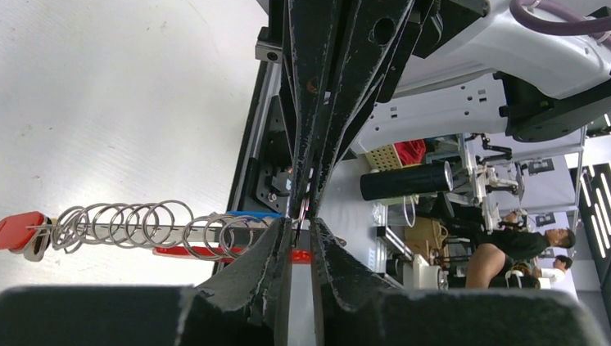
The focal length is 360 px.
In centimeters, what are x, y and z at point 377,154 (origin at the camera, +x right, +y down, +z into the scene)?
(18.5, -4.8, 91.5)

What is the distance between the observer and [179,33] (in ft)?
1.487

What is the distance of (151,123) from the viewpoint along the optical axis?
394 mm

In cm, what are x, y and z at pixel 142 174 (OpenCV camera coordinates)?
(-17.2, 0.2, 37.4)

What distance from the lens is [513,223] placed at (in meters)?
3.854

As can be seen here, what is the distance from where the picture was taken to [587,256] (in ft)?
13.141

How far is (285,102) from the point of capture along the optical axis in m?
0.183

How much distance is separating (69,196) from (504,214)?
4.451 metres

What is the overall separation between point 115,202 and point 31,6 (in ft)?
0.604

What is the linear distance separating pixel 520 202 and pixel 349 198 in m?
3.840

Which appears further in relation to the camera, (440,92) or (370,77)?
(440,92)

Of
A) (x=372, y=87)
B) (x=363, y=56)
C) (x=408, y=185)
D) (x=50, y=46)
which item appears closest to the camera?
(x=363, y=56)

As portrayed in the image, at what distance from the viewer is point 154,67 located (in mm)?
410

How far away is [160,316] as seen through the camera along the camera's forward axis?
3.1cm

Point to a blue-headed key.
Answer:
(251,215)

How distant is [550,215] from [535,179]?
17.12 inches

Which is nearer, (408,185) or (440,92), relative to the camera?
(440,92)

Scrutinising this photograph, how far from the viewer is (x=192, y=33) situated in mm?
473
